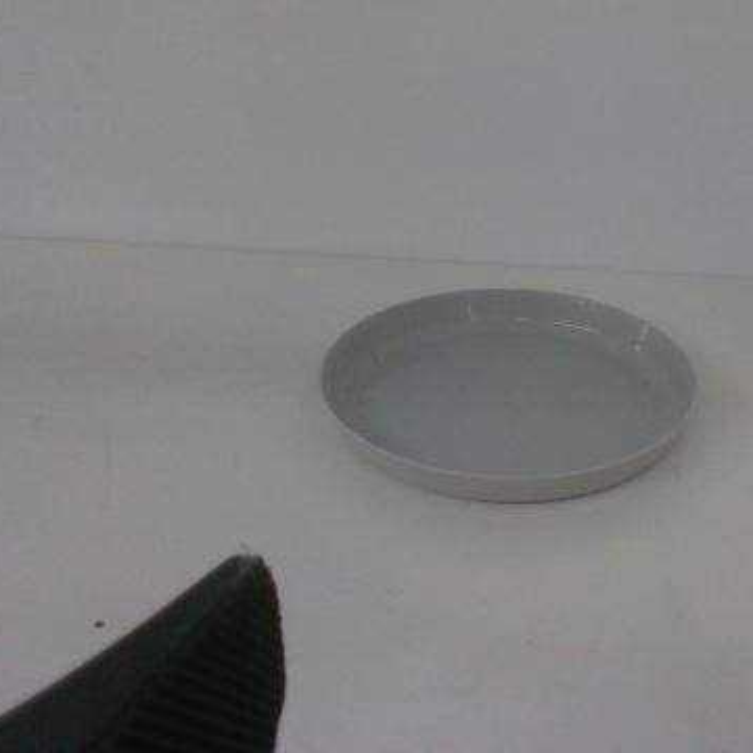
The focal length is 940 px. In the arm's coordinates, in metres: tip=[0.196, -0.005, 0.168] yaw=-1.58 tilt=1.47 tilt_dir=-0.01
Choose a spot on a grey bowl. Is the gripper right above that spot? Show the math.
Grey bowl: at (509, 390)
Where the gripper would land: below the image
Offset right in the image ~ -0.009 m
Offset up in the image ~ 0.338 m
Image right, in the arm's axes = (cos(yaw), sin(yaw)) = (cos(-1.58), sin(-1.58)) = (-0.009, -1.000)
Image up, in the arm's axes = (-sin(yaw), cos(yaw)) = (1.000, -0.009)
Move = offset right * image right + offset up * image up = -0.009 * (-0.009, -1.000) + 0.338 * (1.000, -0.009) = (0.338, 0.006) m
Target = tip + move = (0.196, -0.005) + (0.338, 0.006) = (0.534, 0.001) m
Length of the move = sqrt(0.338**2 + 0.006**2) = 0.338 m
Lined up (within 0.02 m)? 0.338 >= 0.02, so no
